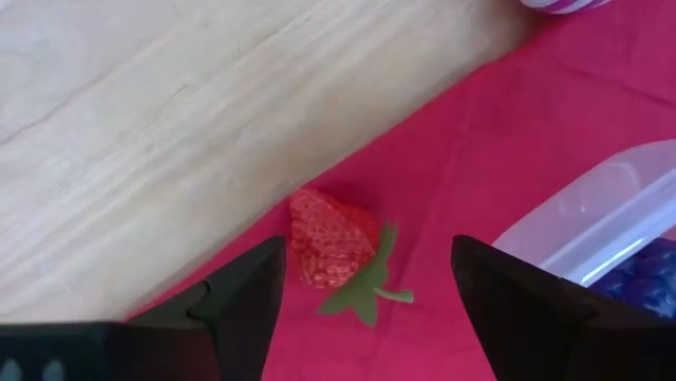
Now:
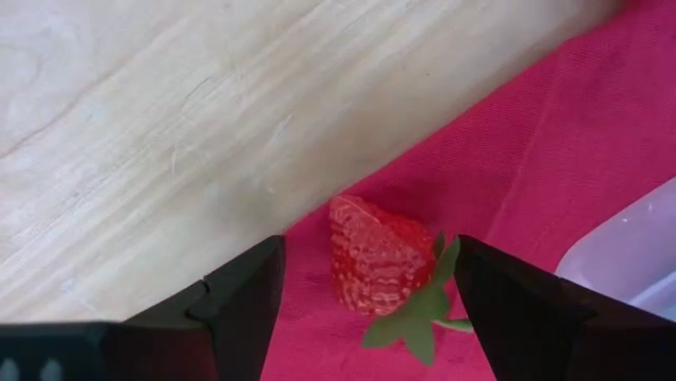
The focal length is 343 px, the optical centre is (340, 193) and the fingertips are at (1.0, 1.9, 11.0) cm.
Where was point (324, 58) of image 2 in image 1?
[286, 73]
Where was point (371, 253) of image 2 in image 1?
[325, 233]
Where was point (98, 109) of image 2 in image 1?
[87, 109]
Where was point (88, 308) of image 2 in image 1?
[65, 290]
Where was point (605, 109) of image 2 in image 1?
[516, 122]
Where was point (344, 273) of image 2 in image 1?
[303, 252]
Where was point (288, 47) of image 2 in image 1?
[256, 62]
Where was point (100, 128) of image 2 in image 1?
[88, 125]
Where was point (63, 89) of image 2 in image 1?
[57, 90]
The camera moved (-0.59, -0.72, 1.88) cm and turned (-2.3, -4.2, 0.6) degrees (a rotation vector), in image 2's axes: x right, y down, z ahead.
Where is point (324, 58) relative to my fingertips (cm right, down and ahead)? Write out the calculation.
In image 1: (286, 73)
Lens distortion: small
Corrected for the turn = (286, 73) rotated by (2.3, 4.2, -0.6) degrees = (310, 59)
Parallax in x = 310 - 324 = -14 px
Pixels from centre = 310 - 340 = -30 px
Depth = (focal length · move right - pixels from centre · move ahead) / parallax = (343 · (-0.59) - (-30) · 1.88) / (-14) = (-202.37 - (-56.4)) / (-14) = -145.97 / (-14) = 10.4 cm
Right of the camera = (x - centre x) · depth / focal length = (324 - 340) · 10.4 / 343 = -0.5 cm
Down from the camera = (y - centre y) · depth / focal length = (58 - 193) · 10.4 / 343 = -4.1 cm
Offset = (right, down, depth) - fingertips = (-0.5, -4.1, 10.4) - (1.0, 1.9, 11.0) = (-1.5, -6.0, -0.6) cm
Would the fingertips close on that exact spot? no
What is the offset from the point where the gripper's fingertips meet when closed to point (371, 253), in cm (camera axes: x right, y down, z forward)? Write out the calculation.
In image 1: (325, 233)
Lens distortion: small
Corrected for the turn = (325, 233) rotated by (2.3, 4.2, -0.6) degrees = (351, 219)
Parallax in y = 219 - 253 = -34 px
Pixels from centre = 219 - 193 = 26 px
Depth = (focal length · move down - pixels from centre · move ahead) / parallax = (343 · (-0.72) - 26 · 1.88) / (-34) = (-246.96 - 48.88) / (-34) = -295.84 / (-34) = 8.7 cm
Right of the camera = (x - centre x) · depth / focal length = (371 - 340) · 8.7 / 343 = 0.8 cm
Down from the camera = (y - centre y) · depth / focal length = (253 - 193) · 8.7 / 343 = 1.5 cm
Offset = (right, down, depth) - fingertips = (0.8, 1.5, 8.7) - (1.0, 1.9, 11.0) = (-0.2, -0.4, -2.3) cm
Would the fingertips close on that exact spot? maybe
